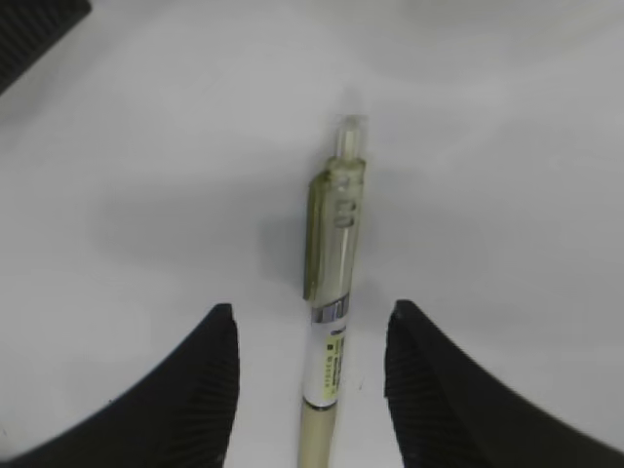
Q1. Is the pen on the gripper's line, within 30 millimeters?
A1. yes

Q2. For this image, determine the depth of the pen. (in millimetres) Tell me briefly.
A2. The pen is at a depth of 146 millimeters.

